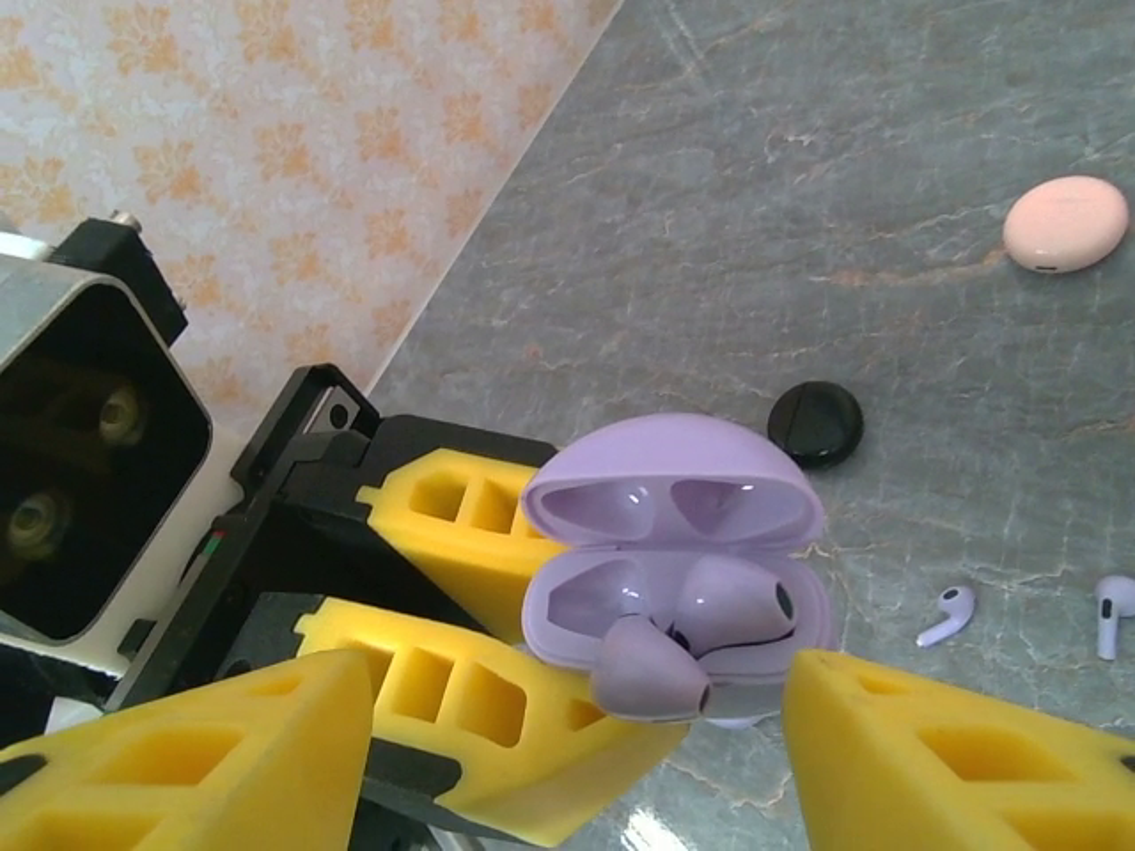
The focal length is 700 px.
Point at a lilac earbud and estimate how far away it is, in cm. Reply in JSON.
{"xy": [735, 603], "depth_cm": 9.8}
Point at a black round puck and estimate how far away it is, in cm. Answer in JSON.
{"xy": [818, 417], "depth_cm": 36.1}
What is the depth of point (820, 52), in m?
0.497
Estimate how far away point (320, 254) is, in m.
0.669
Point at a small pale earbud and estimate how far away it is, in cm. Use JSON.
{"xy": [954, 601], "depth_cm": 29.7}
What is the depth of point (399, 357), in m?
0.656
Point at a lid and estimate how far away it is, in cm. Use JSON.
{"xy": [692, 479], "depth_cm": 10.0}
